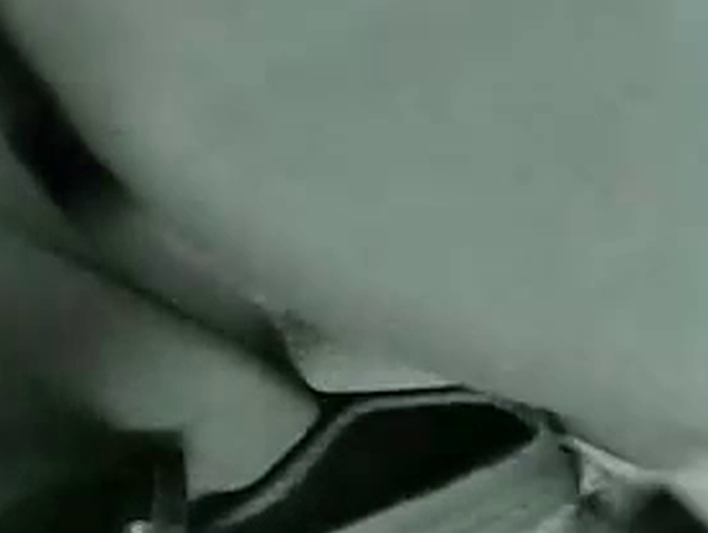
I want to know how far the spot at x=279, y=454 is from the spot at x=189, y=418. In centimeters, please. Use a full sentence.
The real-world distance between the spot at x=279, y=454 and the spot at x=189, y=418 is approximately 1.1 centimetres.
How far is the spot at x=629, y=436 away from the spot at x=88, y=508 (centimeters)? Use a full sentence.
The vector from the spot at x=629, y=436 to the spot at x=88, y=508 has a length of 5.5 centimetres.
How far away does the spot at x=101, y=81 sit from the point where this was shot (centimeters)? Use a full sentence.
In this image, the depth of the spot at x=101, y=81 is roughly 9.4 centimetres.
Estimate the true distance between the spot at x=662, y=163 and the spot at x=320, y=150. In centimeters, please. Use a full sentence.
Between the spot at x=662, y=163 and the spot at x=320, y=150, the distance is 3.0 centimetres.
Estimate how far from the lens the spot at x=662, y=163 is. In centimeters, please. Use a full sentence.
Along the camera's viewing axis, the spot at x=662, y=163 is 10.4 centimetres out.
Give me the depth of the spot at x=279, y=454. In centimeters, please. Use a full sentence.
Relative to the camera, the spot at x=279, y=454 sits at a depth of 13.1 centimetres.
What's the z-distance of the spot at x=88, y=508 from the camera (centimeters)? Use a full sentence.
From the look of it, the spot at x=88, y=508 is 11.7 centimetres from the camera.
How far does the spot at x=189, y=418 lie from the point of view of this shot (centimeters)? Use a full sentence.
The distance from the camera to the spot at x=189, y=418 is 12.8 centimetres.
